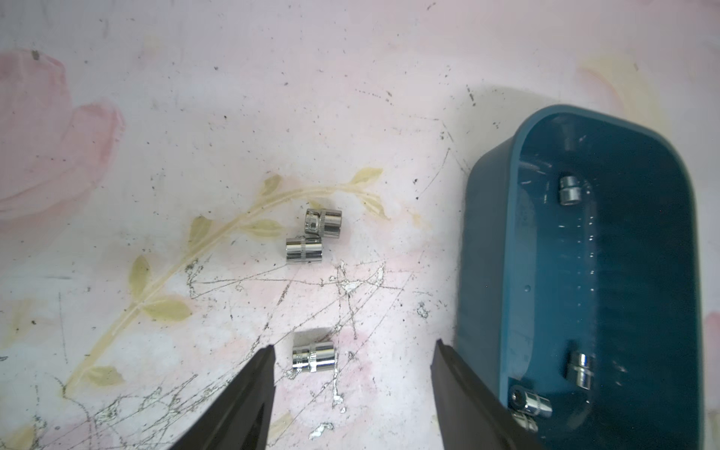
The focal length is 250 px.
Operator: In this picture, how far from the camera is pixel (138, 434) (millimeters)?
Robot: 160mm
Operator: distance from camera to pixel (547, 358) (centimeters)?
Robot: 22.5cm
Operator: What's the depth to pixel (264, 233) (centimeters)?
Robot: 18.7cm
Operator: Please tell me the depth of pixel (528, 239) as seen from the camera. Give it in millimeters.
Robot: 232mm
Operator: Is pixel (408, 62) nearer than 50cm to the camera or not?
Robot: yes
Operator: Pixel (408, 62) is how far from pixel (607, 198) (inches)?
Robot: 8.7in
